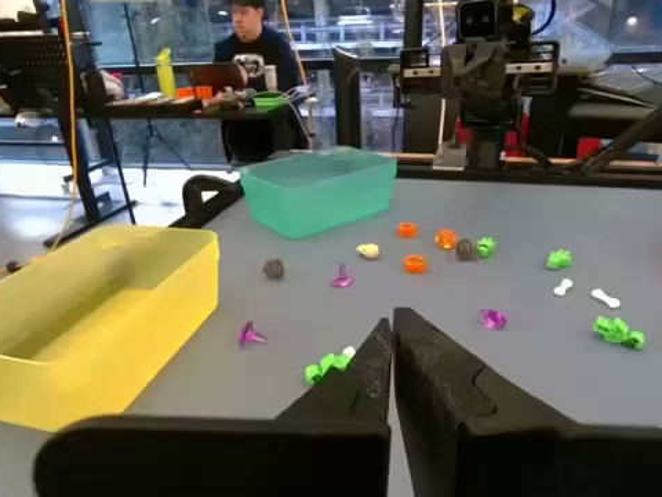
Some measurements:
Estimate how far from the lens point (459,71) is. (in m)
approx. 0.48 m
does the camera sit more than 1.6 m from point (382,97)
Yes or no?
yes
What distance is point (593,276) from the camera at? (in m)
approx. 0.43 m
